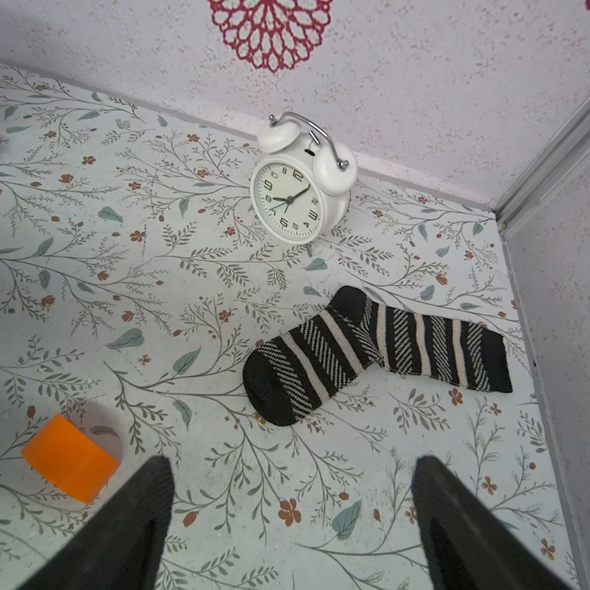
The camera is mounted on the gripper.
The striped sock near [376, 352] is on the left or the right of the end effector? Right.
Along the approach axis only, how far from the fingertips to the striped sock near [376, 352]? About 22.2cm.
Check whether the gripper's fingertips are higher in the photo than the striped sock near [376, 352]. No.
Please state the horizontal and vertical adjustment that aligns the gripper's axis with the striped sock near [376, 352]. 8.6cm right, 12.3cm down.
